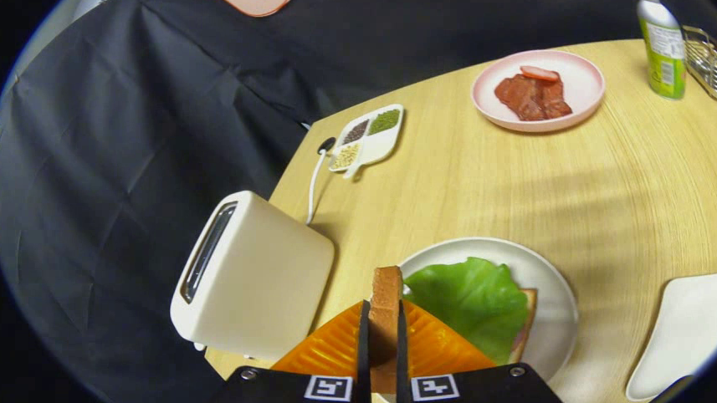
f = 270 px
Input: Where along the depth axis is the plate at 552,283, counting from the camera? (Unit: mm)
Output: roughly 171 millimeters
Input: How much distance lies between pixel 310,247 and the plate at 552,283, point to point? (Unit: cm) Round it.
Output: roughly 28 centimeters
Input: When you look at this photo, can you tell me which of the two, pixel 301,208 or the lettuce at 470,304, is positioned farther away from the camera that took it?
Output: pixel 301,208
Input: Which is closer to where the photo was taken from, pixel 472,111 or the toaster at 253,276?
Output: the toaster at 253,276
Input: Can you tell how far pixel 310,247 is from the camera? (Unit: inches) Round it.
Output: roughly 14 inches
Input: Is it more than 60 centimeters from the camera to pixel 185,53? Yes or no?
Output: yes
